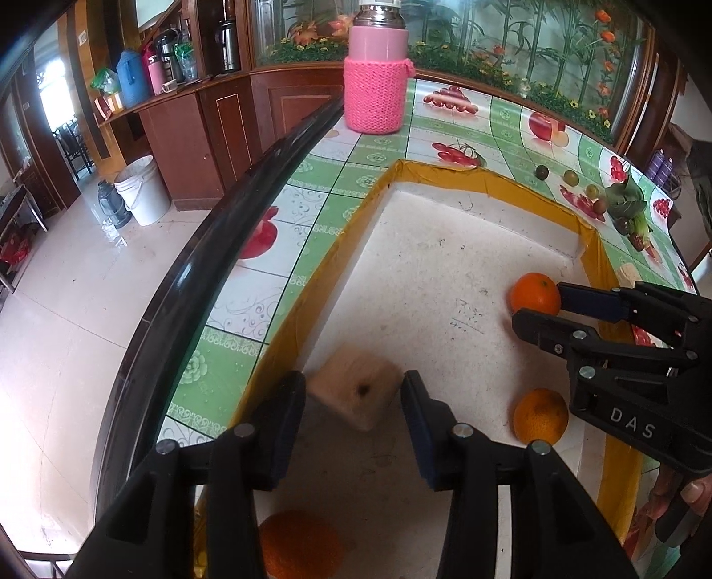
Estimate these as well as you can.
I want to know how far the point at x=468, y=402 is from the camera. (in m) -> 0.129
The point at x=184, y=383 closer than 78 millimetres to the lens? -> nope
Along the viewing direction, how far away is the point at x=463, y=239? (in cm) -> 19.0
